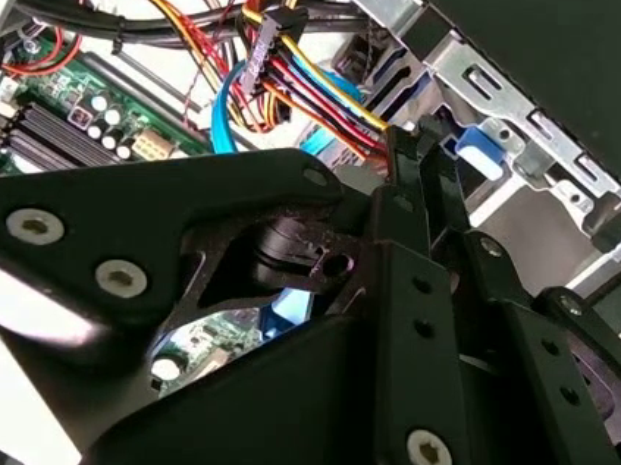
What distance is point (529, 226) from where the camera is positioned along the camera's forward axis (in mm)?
274

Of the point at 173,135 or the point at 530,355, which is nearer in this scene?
the point at 530,355

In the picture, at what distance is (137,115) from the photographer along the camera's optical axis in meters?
0.336

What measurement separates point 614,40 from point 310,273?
107 millimetres

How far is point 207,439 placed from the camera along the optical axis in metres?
0.066

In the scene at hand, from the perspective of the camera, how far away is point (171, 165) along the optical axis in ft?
0.324

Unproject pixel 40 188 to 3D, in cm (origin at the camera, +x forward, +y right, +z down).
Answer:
(8.1, -3.6, -0.6)

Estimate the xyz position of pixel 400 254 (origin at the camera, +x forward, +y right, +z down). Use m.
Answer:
(0.098, 0.015, 0.004)

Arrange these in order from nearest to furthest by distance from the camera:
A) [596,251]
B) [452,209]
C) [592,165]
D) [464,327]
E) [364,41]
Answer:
[464,327], [452,209], [592,165], [596,251], [364,41]

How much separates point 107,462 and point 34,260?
26mm

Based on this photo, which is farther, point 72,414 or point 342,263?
point 342,263

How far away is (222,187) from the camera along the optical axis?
0.100 metres

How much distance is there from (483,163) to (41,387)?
0.481 feet

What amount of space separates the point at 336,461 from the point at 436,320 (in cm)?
2.8

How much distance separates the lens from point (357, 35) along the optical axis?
11.58 inches

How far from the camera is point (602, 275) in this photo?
7.69 inches

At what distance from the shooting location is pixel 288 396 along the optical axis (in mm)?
75

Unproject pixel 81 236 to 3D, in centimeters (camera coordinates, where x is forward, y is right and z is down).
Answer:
(7.8, -2.9, 0.0)

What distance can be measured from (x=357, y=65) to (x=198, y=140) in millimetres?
108

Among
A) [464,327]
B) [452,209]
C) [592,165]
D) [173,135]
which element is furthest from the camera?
[173,135]

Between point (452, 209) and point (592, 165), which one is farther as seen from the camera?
point (592, 165)

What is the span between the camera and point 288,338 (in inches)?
3.33

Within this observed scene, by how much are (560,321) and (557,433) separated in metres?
0.044
